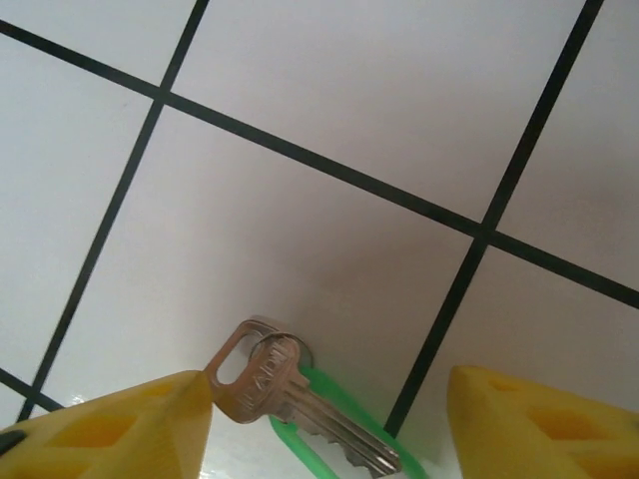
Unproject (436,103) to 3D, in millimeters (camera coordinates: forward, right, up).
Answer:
(103, 31, 37)

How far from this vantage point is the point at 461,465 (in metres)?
0.08

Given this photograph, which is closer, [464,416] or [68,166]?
[464,416]

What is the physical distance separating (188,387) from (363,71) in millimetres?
90

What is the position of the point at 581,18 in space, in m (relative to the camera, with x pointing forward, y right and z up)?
(0.098, 0.066, 0.057)

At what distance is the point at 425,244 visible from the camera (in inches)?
4.05

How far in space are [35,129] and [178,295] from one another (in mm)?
71

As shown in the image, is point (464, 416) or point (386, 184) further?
point (386, 184)

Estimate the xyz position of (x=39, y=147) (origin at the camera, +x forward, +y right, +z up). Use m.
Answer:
(0.123, -0.088, 0.030)

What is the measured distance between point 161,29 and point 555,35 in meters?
0.11

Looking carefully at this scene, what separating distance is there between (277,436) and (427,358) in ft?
0.15

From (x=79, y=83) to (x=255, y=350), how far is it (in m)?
0.10

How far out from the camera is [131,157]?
0.12 m

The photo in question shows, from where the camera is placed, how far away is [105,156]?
0.12 metres

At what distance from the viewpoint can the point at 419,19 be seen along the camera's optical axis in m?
0.10

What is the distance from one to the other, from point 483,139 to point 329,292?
57 millimetres

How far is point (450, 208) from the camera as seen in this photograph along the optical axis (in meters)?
0.10

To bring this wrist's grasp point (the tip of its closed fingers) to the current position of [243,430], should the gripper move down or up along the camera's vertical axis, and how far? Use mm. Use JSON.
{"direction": "down", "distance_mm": 18}

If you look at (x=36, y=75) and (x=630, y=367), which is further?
(x=36, y=75)

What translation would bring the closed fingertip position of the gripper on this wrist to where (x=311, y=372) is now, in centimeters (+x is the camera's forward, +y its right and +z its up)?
(1.1, -0.4, 0.0)

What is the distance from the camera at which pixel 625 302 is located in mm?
95

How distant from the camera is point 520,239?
9.9cm

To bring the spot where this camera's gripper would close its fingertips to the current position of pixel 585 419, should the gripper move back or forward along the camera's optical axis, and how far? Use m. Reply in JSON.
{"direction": "back", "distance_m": 0.024}

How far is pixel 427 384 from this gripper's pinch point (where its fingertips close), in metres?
0.03

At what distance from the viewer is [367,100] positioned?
106mm
